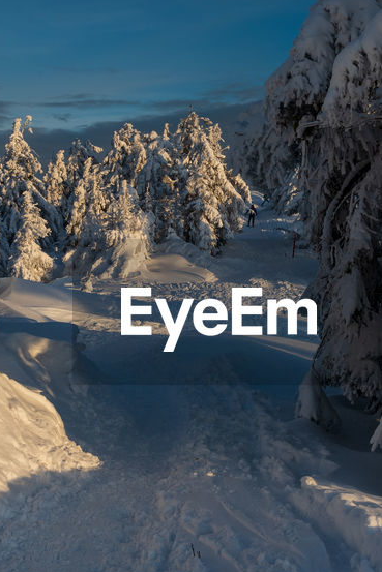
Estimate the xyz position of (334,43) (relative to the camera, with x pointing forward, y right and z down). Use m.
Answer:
(11.54, 2.15, -3.60)

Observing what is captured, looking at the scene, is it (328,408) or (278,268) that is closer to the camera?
(328,408)

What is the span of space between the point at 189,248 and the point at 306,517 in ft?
119

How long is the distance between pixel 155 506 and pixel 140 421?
17.6ft

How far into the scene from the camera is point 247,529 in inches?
305

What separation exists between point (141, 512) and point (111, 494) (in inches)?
37.3

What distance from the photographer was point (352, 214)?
1215cm

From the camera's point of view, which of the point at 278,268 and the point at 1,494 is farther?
the point at 278,268

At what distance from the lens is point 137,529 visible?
851 cm

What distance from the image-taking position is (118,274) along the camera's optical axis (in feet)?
126

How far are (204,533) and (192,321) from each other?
19.3 m

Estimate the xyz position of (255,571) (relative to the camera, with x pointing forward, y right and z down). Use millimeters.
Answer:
(6629, 562, 2501)

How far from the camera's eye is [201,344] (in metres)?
20.9

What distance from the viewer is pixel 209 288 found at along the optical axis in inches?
1422

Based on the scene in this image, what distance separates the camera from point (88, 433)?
44.0 feet

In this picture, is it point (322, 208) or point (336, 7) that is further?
point (322, 208)

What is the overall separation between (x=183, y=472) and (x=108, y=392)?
633 cm

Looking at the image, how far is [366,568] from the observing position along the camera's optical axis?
5.88 metres

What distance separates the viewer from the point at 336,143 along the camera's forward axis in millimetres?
12175

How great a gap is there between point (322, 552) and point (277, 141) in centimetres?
828

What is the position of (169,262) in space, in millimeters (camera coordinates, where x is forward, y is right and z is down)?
(39746, -1114, -1201)

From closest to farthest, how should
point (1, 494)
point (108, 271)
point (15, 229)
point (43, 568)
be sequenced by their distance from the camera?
point (43, 568) < point (1, 494) < point (108, 271) < point (15, 229)

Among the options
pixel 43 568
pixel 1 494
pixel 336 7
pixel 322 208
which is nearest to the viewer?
pixel 43 568
